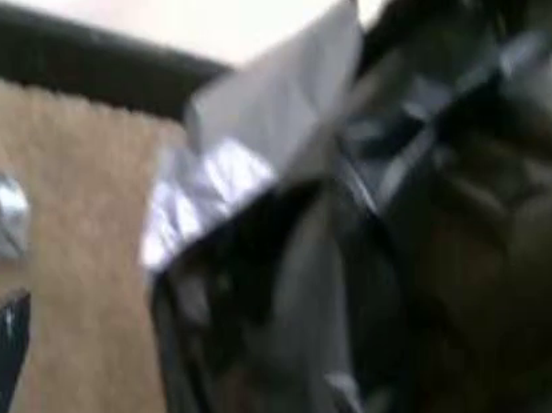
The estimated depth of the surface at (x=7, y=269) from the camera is 0.424 meters.
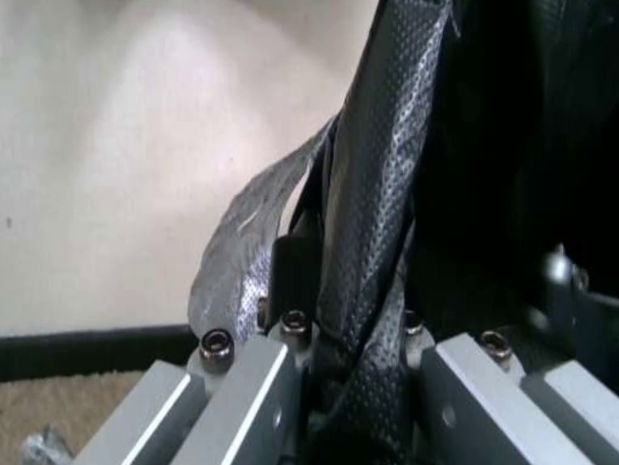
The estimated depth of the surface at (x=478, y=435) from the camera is 0.078 meters.
